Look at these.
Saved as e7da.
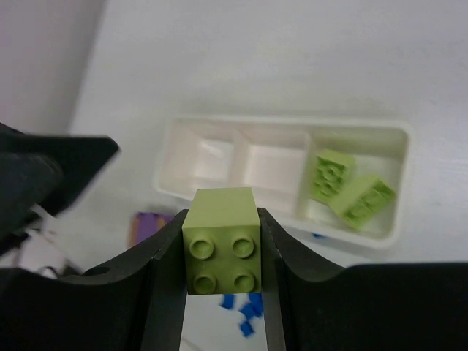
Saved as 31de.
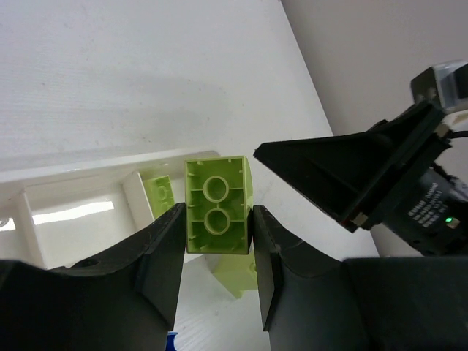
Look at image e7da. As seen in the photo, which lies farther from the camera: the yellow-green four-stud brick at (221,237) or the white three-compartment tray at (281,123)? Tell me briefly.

The farther one is the white three-compartment tray.

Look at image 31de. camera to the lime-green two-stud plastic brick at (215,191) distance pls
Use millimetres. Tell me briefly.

The camera is 143 millimeters from the lime-green two-stud plastic brick at (215,191).

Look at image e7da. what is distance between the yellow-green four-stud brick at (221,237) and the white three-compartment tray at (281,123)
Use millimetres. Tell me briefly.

184 millimeters or so.

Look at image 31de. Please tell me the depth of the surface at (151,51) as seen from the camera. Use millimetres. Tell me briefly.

Maybe 366 millimeters.

